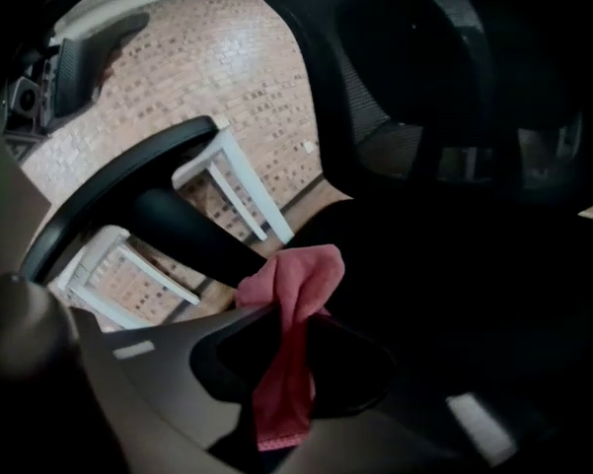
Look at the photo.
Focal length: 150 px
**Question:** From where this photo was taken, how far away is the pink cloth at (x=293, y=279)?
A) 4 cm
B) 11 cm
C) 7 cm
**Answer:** B)

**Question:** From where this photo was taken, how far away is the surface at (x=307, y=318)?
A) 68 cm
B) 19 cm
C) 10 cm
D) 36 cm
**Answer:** C)

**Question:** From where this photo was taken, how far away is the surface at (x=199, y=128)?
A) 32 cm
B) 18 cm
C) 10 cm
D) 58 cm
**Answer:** C)

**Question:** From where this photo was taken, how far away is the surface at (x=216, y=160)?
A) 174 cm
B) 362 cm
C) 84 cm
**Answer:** C)

